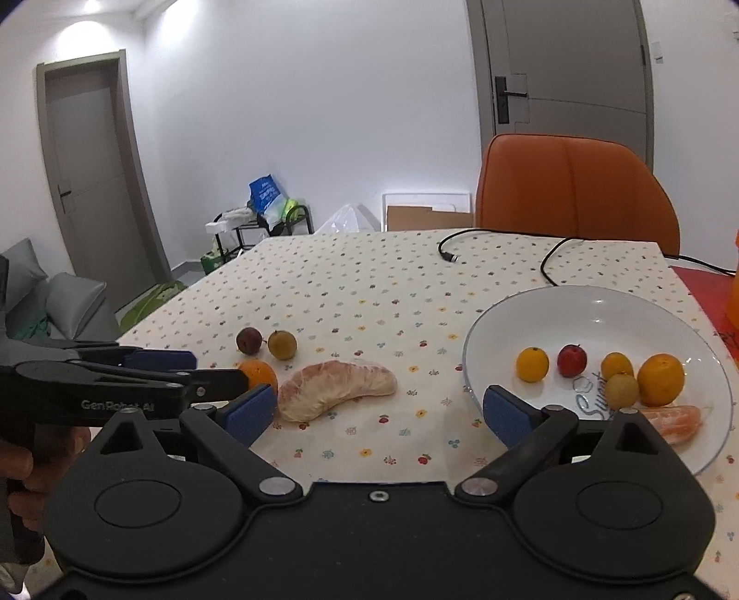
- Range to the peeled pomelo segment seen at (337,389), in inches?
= 9.6
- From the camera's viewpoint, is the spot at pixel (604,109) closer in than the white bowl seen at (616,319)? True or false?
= false
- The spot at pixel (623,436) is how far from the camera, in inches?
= 2.7
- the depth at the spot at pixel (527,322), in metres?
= 0.265
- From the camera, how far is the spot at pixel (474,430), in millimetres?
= 207
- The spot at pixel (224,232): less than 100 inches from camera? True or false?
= true
